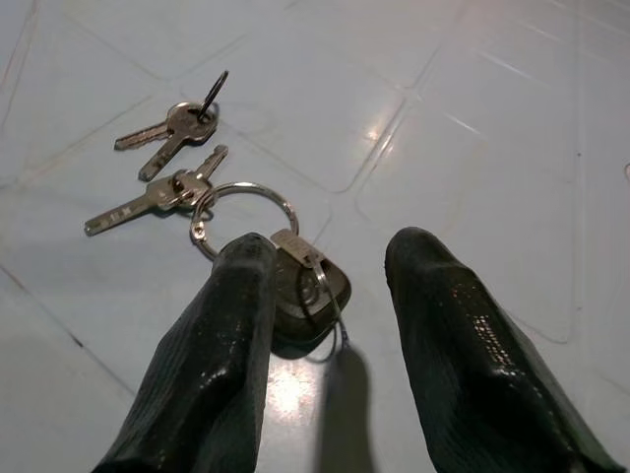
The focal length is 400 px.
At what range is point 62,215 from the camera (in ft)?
0.47

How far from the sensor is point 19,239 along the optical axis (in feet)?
0.44

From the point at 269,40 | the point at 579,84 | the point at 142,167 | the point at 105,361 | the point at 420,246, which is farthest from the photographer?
the point at 579,84

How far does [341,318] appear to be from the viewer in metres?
0.14

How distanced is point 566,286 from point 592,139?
14.6cm

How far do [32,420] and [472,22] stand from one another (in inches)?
16.16

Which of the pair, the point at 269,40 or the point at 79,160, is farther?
the point at 269,40

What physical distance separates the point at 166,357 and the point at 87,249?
9.4 cm

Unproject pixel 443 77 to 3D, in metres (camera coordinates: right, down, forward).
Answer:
(0.091, -0.106, 0.280)

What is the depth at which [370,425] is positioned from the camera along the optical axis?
117 mm

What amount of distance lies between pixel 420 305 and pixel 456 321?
1.1 centimetres

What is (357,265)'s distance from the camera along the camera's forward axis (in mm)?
156

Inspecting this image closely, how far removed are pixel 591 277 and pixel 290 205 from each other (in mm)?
143

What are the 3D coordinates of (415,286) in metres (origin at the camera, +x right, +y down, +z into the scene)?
(0.020, 0.011, 0.079)

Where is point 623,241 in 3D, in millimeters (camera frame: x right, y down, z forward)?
(160, 7, 206)

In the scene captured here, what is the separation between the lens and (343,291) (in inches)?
5.29

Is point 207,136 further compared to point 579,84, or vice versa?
point 579,84

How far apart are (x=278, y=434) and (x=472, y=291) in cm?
7.3

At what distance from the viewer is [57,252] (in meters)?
0.14

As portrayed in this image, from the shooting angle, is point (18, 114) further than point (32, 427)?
Yes

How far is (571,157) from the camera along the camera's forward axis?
0.25 metres

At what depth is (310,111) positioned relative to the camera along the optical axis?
218 millimetres

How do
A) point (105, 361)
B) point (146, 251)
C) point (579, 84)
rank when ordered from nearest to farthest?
point (105, 361)
point (146, 251)
point (579, 84)
